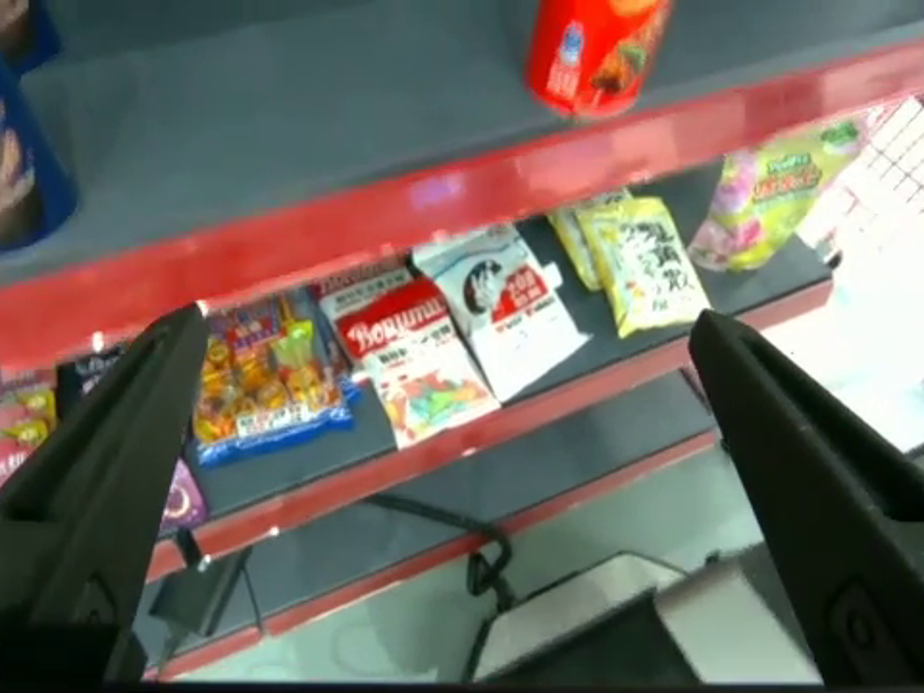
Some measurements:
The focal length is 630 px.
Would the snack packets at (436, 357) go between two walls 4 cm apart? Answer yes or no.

No

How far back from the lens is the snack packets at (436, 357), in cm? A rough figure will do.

About 70 cm

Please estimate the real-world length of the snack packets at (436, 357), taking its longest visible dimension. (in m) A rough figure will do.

About 0.16 m

